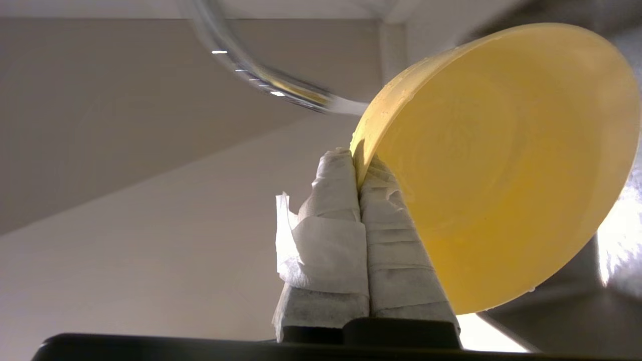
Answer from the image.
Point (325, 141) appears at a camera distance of 62 centimetres.
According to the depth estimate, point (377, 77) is 67 centimetres from the camera.
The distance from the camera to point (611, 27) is 41 centimetres.
